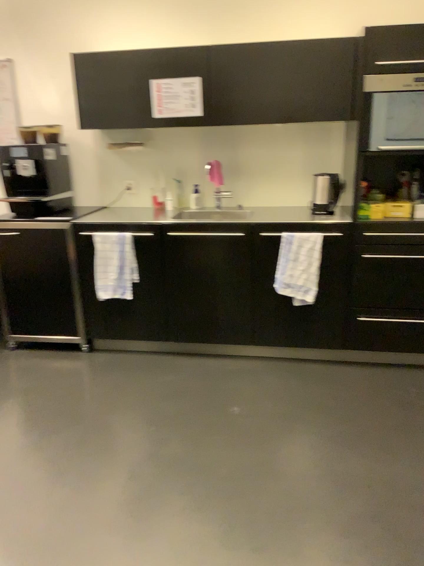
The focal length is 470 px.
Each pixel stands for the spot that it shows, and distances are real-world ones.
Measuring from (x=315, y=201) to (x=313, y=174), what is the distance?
12.2 inches

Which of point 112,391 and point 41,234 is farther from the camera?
point 41,234

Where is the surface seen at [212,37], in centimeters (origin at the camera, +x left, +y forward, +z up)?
(-1, 301, 153)

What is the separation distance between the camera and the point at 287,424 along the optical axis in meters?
2.33

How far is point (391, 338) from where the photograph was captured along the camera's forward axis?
9.32 feet

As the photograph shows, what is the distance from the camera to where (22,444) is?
7.25ft

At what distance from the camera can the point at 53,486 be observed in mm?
1943

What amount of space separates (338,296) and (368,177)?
86 centimetres

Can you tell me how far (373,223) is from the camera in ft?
8.68

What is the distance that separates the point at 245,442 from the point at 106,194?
206 cm

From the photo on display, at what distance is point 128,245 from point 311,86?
142 centimetres

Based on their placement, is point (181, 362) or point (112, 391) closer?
point (112, 391)

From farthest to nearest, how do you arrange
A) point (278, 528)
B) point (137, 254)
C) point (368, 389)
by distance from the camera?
point (137, 254)
point (368, 389)
point (278, 528)

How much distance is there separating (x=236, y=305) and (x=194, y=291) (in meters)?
0.27

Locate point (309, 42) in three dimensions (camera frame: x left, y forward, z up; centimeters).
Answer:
(-56, 266, 133)

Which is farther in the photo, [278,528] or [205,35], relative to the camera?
[205,35]

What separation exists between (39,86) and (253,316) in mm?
2159

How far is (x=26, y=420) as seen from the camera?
240 centimetres

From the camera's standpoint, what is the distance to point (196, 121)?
2.85 meters

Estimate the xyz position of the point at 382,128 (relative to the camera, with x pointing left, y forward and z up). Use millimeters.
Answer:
(-904, 2486, 784)

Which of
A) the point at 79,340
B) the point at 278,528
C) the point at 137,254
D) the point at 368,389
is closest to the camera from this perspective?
the point at 278,528

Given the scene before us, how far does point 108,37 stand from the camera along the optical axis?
3082mm

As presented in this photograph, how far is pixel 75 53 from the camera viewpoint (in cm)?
291
